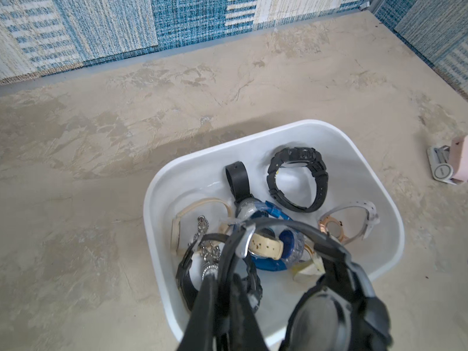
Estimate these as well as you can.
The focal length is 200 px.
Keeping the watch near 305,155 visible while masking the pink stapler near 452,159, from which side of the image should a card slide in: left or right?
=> right
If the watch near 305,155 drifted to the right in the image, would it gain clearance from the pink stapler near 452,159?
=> no
